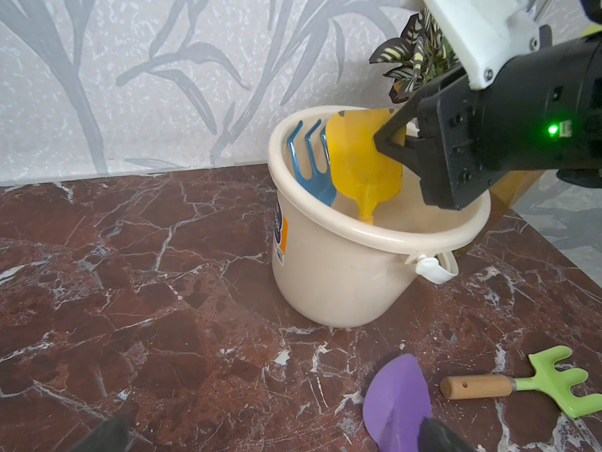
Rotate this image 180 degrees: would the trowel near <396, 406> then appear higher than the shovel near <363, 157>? yes
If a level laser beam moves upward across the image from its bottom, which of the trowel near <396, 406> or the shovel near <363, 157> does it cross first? the trowel
